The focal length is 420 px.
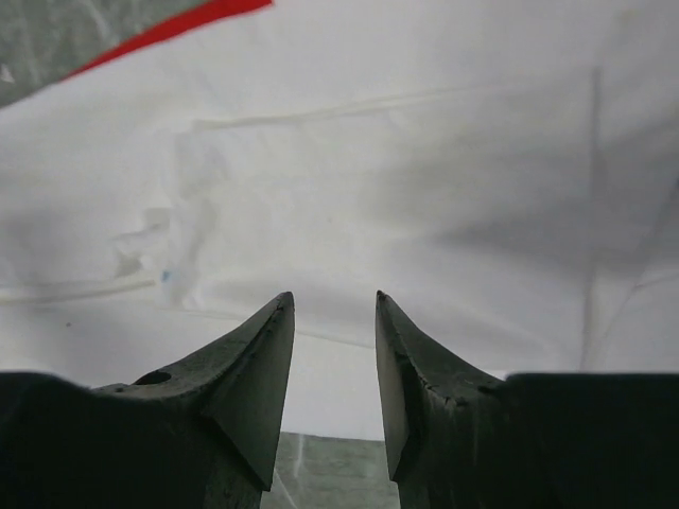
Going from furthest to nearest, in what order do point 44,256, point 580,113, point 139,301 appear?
point 44,256 → point 139,301 → point 580,113

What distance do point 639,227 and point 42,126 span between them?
0.33 meters

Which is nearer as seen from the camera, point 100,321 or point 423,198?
point 423,198

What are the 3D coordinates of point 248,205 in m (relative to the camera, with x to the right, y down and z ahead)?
(-0.052, -0.025, 0.220)

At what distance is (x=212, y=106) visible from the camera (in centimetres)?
20.5

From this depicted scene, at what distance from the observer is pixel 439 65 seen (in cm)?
15.9

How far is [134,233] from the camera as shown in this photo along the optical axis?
26.3 cm

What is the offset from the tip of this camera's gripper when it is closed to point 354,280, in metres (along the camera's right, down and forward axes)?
(0.009, -0.004, 0.063)

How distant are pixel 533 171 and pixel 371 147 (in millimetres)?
66

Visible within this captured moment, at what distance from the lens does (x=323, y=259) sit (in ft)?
0.70

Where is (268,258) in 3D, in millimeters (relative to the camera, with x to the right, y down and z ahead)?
(-43, 3, 228)

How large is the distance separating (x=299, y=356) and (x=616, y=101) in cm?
19.8

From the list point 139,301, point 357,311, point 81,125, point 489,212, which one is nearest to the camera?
point 489,212

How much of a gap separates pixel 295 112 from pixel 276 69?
2.0cm

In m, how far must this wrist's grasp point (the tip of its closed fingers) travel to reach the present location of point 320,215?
0.07

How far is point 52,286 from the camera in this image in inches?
12.80

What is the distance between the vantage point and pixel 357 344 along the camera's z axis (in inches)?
8.98

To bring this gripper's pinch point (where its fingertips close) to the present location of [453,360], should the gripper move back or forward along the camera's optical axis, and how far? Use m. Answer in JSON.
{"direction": "back", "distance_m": 0.061}

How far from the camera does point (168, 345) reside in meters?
0.30

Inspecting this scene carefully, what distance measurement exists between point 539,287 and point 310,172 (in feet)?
0.38

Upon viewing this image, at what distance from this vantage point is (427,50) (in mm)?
159

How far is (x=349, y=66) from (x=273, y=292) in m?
0.13

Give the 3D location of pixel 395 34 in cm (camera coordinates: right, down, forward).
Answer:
(1.8, -8.5, 16.1)

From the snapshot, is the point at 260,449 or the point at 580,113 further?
the point at 580,113

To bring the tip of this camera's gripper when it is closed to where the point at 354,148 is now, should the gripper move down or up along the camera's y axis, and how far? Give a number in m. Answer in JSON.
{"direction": "up", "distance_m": 0.064}

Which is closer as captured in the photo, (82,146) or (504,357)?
(504,357)

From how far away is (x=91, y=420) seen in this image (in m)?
0.04
